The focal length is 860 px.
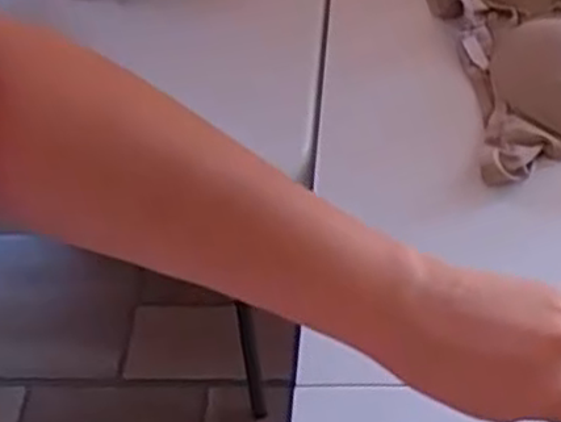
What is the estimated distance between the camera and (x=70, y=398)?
4.805ft

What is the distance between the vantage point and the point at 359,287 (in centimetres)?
37.4

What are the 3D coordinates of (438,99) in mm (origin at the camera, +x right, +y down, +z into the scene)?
(139, -97, 744)

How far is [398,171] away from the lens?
725 mm

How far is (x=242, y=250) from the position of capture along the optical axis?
1.212 ft

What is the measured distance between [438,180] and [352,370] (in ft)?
0.607

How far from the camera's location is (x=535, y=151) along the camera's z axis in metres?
0.709

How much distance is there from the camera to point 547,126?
2.402 ft

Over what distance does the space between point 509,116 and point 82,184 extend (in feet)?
1.566

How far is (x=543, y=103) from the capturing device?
2.392ft

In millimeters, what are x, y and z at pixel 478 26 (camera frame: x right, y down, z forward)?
(187, -172, 798)

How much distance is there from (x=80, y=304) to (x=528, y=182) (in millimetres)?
1045

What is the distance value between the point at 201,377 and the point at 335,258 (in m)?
1.117

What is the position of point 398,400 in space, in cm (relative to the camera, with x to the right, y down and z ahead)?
(8.8, 14.0, 62.1)

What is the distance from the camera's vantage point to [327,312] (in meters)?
0.384

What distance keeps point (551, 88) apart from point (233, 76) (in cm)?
36.6

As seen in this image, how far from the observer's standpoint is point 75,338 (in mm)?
1532
